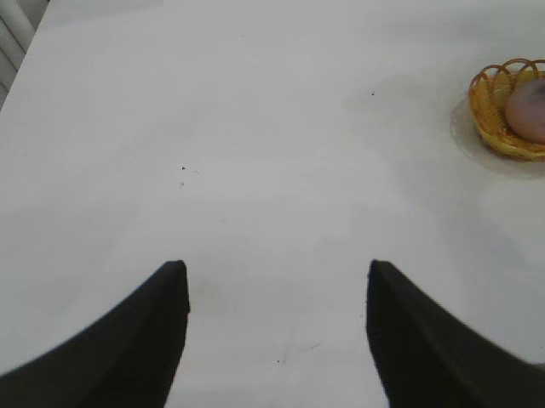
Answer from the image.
The distance of the point at x=456, y=138 from the basket seen at x=490, y=110 is about 0.040 metres.
Of the point at x=65, y=269 and the basket seen at x=490, y=110, the one with the larger depth is the basket seen at x=490, y=110.
The range from the camera to the peach seen at x=528, y=110 is 0.402 metres.
In the real scene, the point at x=132, y=393 and the peach seen at x=528, y=110 are separated by 0.424 metres, point to point.
In this image, the depth of the point at x=482, y=160 is roughly 0.428 metres.
The vector from the point at x=65, y=269 to the point at x=432, y=311 has a length of 0.343 metres.
